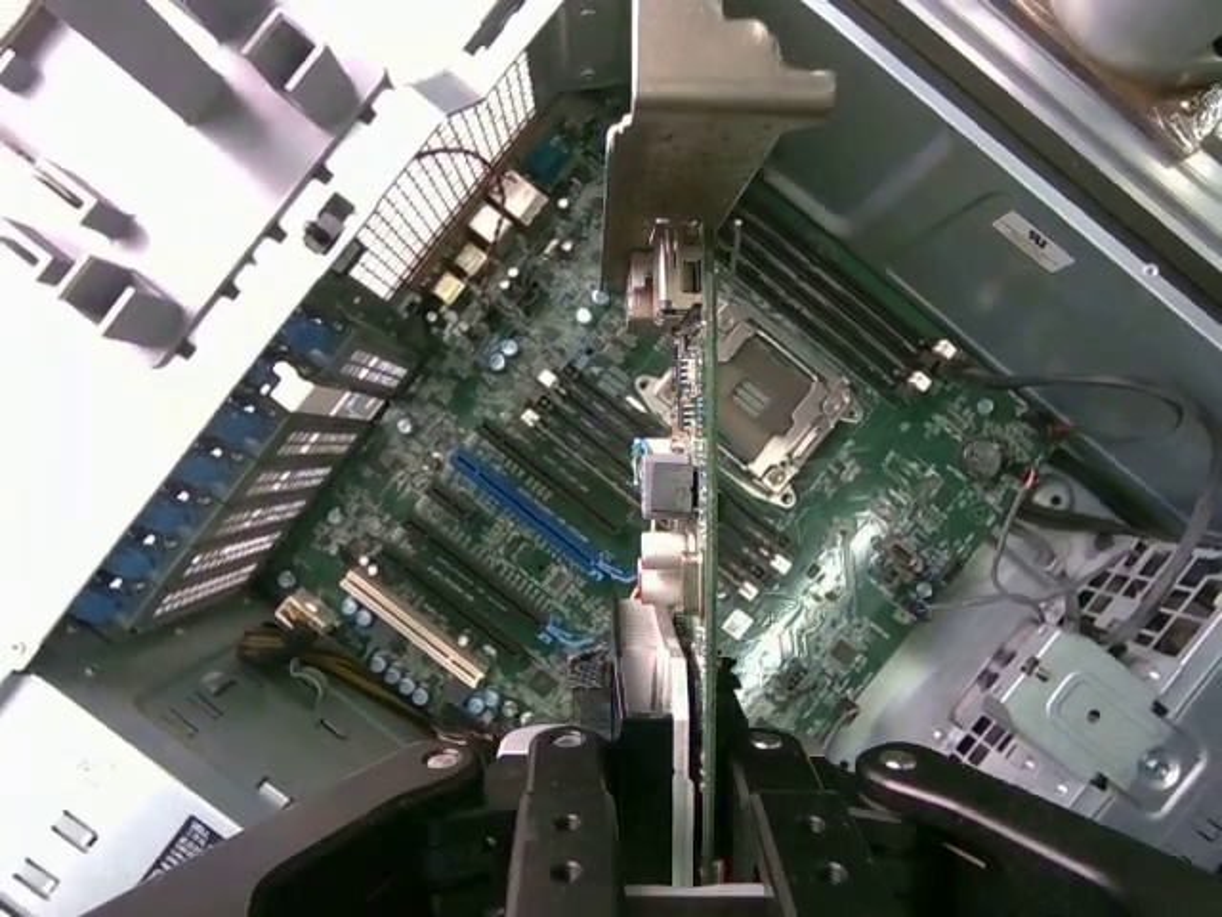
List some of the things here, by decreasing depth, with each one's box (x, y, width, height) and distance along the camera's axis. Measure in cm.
1. gray cable: [1012, 502, 71, 128], 38.6 cm
2. gray cable: [288, 657, 40, 54], 34.6 cm
3. silver metal computer case: [0, 0, 1222, 915], 24.0 cm

